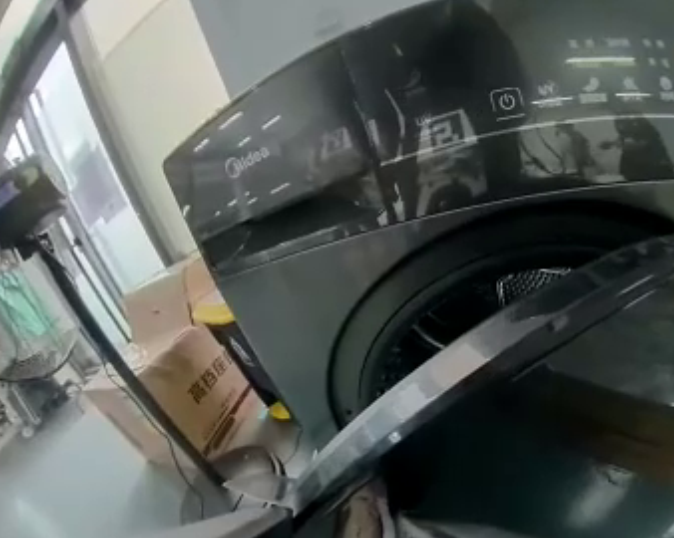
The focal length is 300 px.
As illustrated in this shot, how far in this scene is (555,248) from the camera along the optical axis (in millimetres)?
198

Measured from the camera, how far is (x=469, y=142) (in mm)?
196

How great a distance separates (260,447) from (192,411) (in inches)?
12.84

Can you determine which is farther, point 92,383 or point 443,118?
point 92,383

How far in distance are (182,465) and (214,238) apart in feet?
4.250

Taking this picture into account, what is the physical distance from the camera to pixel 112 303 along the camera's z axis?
2.251m

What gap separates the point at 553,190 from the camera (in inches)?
7.31

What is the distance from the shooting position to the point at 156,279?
1.317 m

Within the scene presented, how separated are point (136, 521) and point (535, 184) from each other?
1.635m

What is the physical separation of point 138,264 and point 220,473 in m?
1.640

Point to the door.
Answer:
[537,337]

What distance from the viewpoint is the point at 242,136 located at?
0.252 metres

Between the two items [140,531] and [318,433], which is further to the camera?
[140,531]

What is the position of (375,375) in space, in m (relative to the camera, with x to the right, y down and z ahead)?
(0.043, 0.115, 0.314)

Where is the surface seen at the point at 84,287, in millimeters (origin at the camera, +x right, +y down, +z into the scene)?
(-2189, 32, 2247)

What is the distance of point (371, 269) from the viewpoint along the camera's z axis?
0.259m

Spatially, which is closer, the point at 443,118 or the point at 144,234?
the point at 443,118

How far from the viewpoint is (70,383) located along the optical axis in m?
2.760
